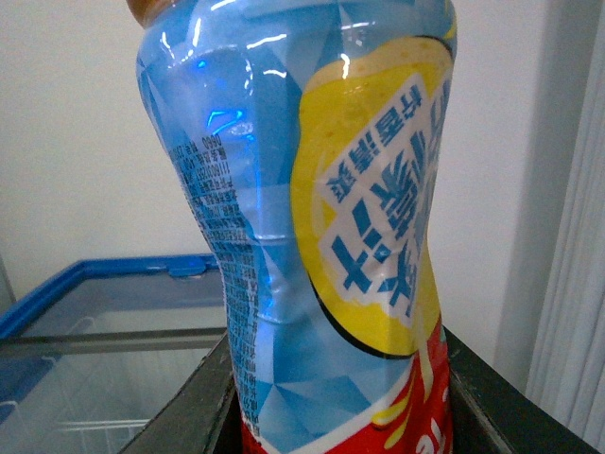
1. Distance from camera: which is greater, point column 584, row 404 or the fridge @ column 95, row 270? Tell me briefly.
Looks like the fridge @ column 95, row 270.
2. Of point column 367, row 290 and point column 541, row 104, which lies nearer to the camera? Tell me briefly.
point column 367, row 290
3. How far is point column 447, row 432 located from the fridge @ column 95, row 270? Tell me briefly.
Straight line: 94.5 centimetres.
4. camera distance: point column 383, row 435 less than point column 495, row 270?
yes
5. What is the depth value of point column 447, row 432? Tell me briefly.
The depth is 7.5 centimetres.
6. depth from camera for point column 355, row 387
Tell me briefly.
Point column 355, row 387 sits about 6.1 centimetres away.
